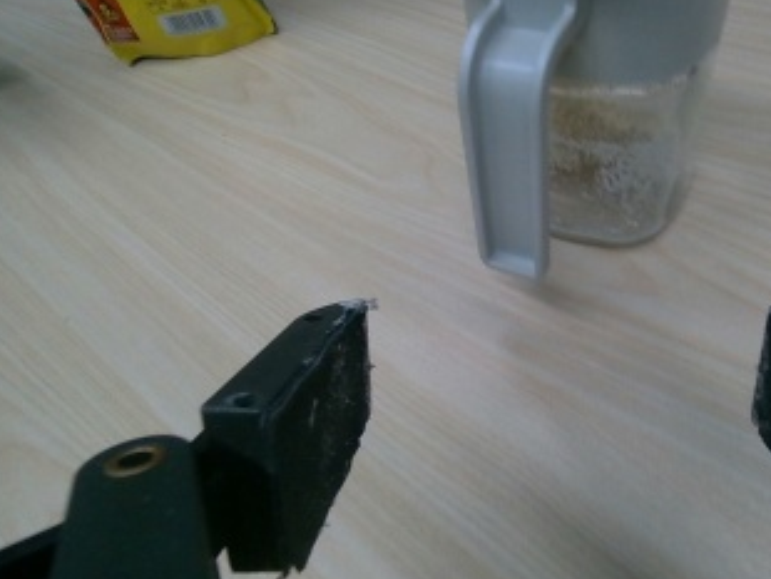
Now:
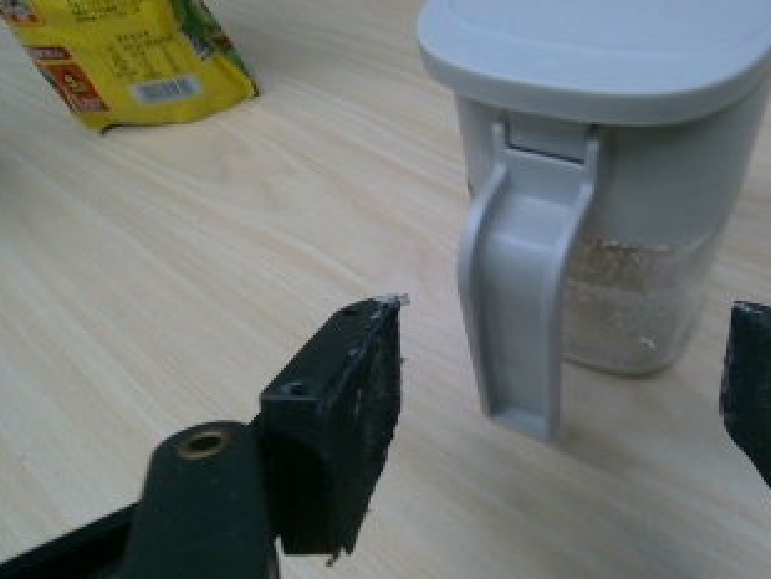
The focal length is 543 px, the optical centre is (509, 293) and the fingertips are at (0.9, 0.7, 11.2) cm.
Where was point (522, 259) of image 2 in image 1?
[512, 80]
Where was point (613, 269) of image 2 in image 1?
[597, 120]
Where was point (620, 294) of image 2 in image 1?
[604, 147]
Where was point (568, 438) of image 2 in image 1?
[556, 296]
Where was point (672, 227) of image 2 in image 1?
[651, 67]
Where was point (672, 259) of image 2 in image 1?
[651, 105]
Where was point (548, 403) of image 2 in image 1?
[538, 240]
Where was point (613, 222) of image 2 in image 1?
[595, 64]
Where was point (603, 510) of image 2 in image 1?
[588, 352]
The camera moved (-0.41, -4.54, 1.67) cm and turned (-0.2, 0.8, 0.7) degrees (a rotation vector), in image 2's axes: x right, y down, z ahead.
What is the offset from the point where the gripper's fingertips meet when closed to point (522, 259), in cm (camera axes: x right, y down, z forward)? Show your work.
Same point in image 1: (512, 80)
Lens distortion: small
With the camera's turn undone = (512, 80) rotated by (0.2, -0.8, -0.7) degrees = (502, 78)
Shift in y = 78 - 259 = -181 px
Pixels from centre = 78 - 293 = -215 px
Depth = (focal length · move down - pixels from centre · move ahead) / shift = (543 · (-4.54) - (-215) · 1.67) / (-181) = (-2465.22 - (-359.05)) / (-181) = -2106.17 / (-181) = 11.6 cm
Right of the camera = (x - centre x) · depth / focal length = (522 - 509) · 11.6 / 543 = 0.3 cm
Down from the camera = (y - centre y) · depth / focal length = (259 - 293) · 11.6 / 543 = -0.7 cm
Offset = (right, down, depth) - fingertips = (0.3, -0.7, 11.6) - (0.9, 0.7, 11.2) = (-0.6, -1.4, 0.4) cm
Between the fingers? maybe
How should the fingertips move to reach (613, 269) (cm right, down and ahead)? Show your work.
Same point in image 1: (597, 120)
Lens distortion: small
With the camera's turn undone = (597, 120) rotated by (0.2, -0.8, -0.7) degrees = (587, 117)
Shift in y = 117 - 269 = -152 px
Pixels from centre = 117 - 293 = -176 px
Depth = (focal length · move down - pixels from centre · move ahead) / shift = (543 · (-4.54) - (-176) · 1.67) / (-152) = (-2465.22 - (-293.92)) / (-152) = -2171.3 / (-152) = 14.3 cm
Right of the camera = (x - centre x) · depth / focal length = (613 - 509) · 14.3 / 543 = 2.7 cm
Down from the camera = (y - centre y) · depth / focal length = (269 - 293) · 14.3 / 543 = -0.6 cm
Offset = (right, down, depth) - fingertips = (2.7, -0.6, 14.3) - (0.9, 0.7, 11.2) = (1.8, -1.3, 3.1) cm
Between the fingers? no
